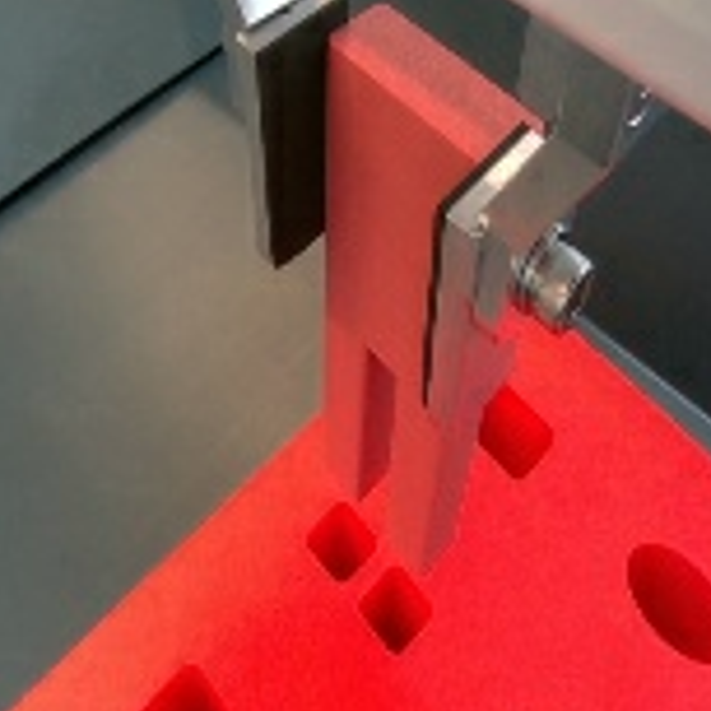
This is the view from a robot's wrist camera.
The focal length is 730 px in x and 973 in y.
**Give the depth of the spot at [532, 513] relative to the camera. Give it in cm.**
about 24.7 cm

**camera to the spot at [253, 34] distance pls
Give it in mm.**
about 129 mm

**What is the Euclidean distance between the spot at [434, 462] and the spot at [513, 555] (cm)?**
about 9.4 cm

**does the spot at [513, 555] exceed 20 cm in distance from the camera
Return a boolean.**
true

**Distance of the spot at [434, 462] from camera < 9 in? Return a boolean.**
true

